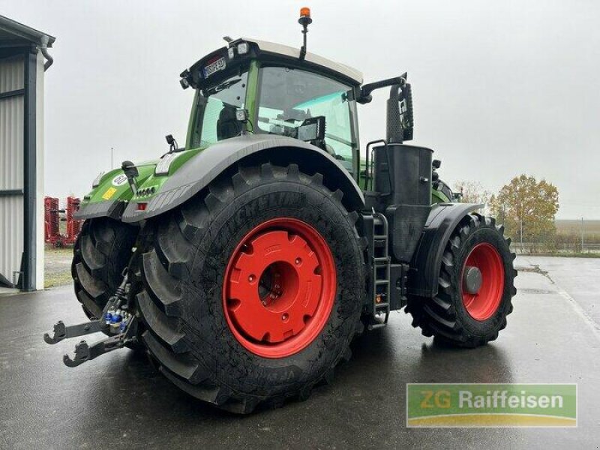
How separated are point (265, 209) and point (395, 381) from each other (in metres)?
1.65

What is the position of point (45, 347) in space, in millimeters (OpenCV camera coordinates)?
(-2384, 1148, 3979)

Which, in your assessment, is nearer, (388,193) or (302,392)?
(302,392)

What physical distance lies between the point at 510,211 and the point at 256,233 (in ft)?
80.7

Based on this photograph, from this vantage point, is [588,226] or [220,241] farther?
[588,226]

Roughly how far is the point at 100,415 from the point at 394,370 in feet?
6.93

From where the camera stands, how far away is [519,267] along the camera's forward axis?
12.6 meters

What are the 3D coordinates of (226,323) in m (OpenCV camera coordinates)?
(-0.42, 0.56, 2.39)

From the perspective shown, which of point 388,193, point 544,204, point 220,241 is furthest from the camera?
point 544,204

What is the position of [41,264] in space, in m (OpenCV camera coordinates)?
(-4.65, 0.71, 7.65)

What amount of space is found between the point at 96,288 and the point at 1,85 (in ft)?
22.5

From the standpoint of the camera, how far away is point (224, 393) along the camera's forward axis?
7.70ft

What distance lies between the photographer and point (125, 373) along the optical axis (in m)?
3.27

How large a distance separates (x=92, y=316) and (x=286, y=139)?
7.04 ft

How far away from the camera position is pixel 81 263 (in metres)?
3.65

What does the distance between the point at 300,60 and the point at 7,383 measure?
128 inches

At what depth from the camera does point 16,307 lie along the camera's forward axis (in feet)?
19.6

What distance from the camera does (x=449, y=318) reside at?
3.79 metres

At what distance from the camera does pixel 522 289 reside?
26.2 ft

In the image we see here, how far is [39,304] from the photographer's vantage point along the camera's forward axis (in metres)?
6.18

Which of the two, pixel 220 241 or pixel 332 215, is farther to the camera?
pixel 332 215

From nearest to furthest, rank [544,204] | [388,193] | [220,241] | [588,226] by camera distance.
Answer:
[220,241]
[388,193]
[544,204]
[588,226]

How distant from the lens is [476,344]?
3.99 m
